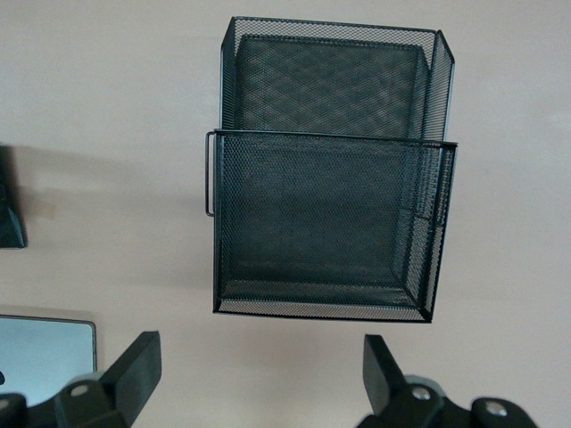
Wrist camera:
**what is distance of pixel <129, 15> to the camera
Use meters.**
The depth is 0.462 m.

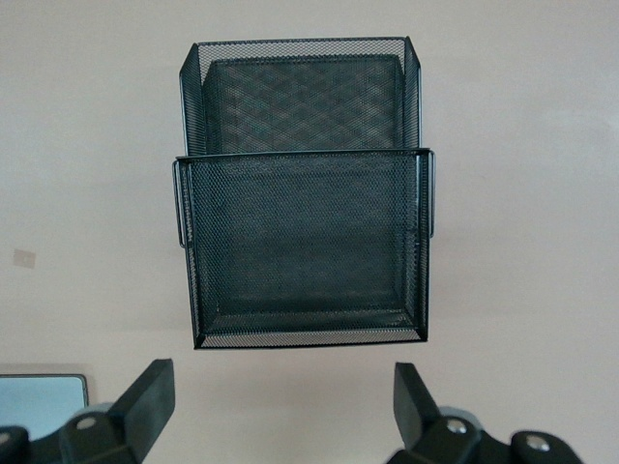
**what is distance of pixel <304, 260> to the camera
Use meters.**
The depth is 0.530 m.

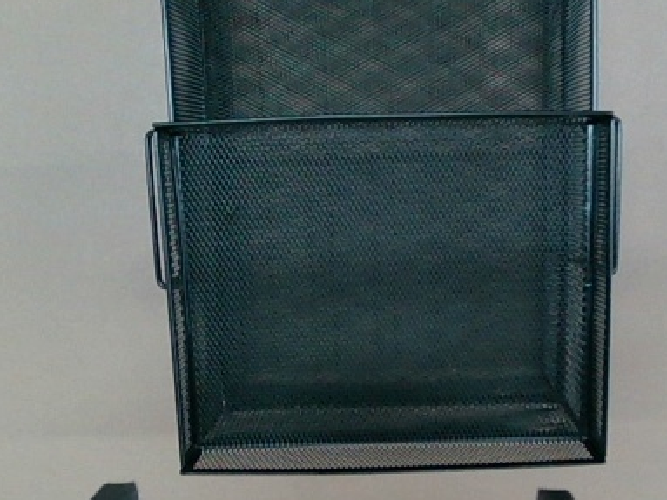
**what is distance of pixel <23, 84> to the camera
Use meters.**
The depth is 0.525 m.

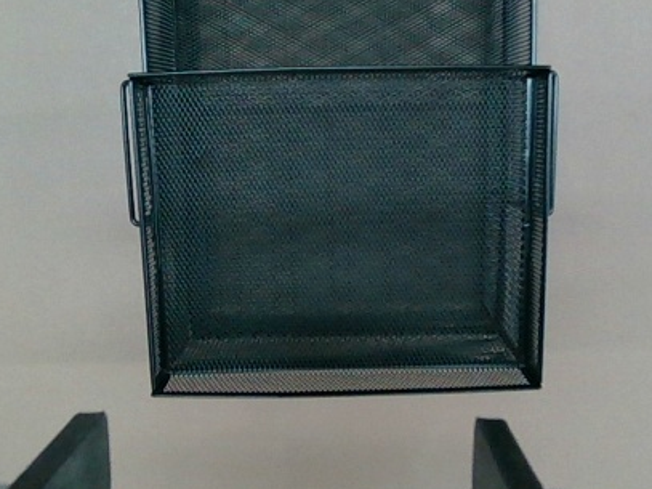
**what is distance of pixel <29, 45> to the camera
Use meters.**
The depth is 0.500 m.

